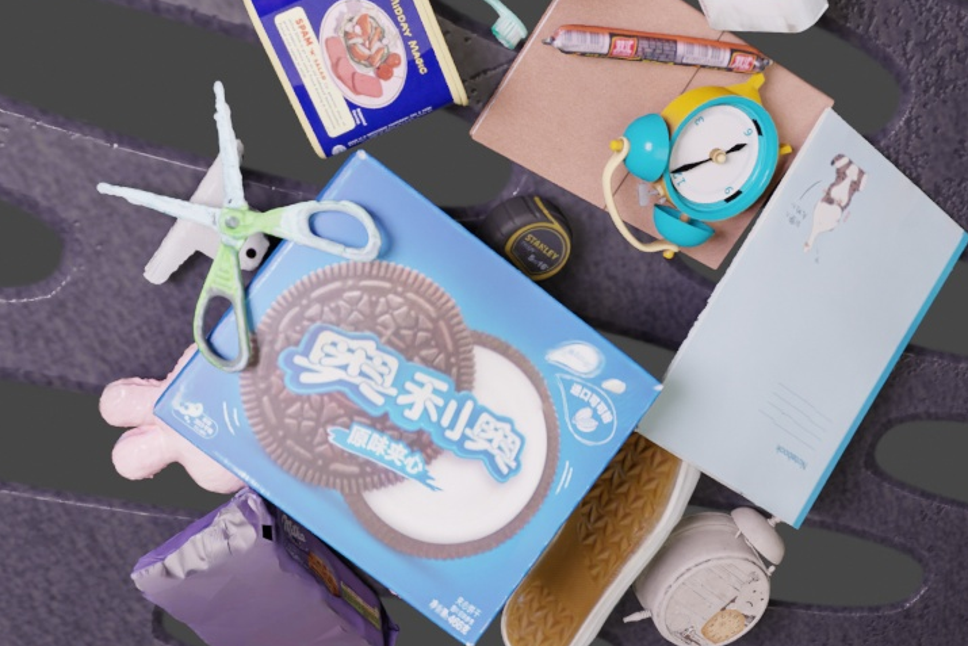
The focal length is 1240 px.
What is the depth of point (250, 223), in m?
0.700
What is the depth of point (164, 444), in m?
0.762
